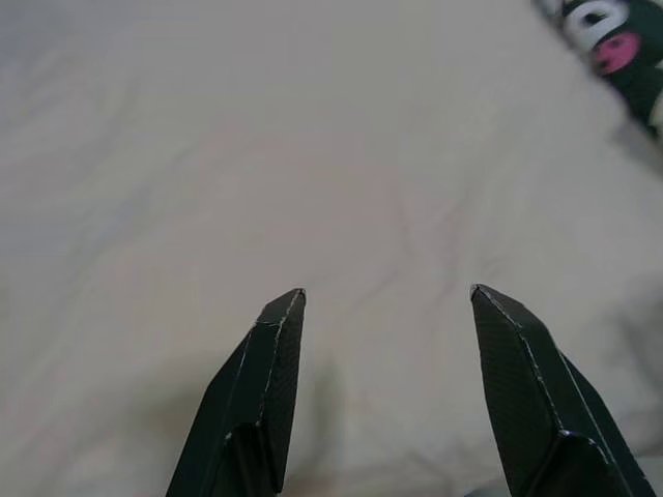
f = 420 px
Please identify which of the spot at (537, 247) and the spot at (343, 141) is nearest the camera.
the spot at (537, 247)
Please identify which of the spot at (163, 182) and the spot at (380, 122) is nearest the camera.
the spot at (163, 182)
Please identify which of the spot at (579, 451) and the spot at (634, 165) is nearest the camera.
the spot at (579, 451)
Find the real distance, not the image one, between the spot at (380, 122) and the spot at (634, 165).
20.5 cm
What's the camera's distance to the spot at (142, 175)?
29.8 cm
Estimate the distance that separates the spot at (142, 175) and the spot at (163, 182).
1.7 cm
